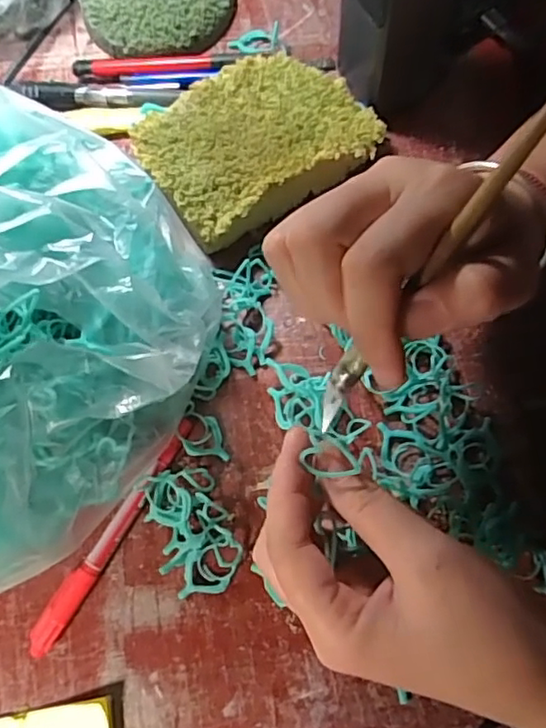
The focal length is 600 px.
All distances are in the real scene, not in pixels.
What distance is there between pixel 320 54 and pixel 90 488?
335 mm

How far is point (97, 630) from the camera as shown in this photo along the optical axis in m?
0.315

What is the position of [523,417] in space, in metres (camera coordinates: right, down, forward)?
(0.144, 0.031, 0.339)

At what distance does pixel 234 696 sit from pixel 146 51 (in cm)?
40.7

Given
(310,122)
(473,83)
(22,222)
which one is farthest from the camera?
(473,83)

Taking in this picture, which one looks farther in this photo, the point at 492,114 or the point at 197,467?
the point at 492,114

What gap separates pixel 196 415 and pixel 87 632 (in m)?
0.127

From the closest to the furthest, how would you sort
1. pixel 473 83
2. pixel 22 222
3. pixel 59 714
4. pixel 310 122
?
pixel 22 222 → pixel 59 714 → pixel 310 122 → pixel 473 83

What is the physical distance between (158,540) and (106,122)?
276mm

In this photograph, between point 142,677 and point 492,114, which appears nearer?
point 142,677

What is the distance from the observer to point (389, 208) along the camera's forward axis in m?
0.209

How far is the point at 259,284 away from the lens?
37.1 centimetres

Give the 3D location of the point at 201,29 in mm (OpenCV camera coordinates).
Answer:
(-49, -231, 422)

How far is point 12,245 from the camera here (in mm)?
225

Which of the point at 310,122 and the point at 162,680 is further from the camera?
the point at 310,122

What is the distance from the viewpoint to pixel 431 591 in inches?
8.09

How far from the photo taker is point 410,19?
34.3 centimetres

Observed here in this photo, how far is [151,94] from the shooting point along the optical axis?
1.361ft

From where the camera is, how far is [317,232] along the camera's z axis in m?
0.201

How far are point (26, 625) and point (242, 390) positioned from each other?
170mm

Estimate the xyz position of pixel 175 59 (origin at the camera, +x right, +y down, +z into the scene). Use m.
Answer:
(-0.067, -0.209, 0.420)

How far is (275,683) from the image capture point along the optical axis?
30.3 cm

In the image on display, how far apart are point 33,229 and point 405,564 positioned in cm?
18.5
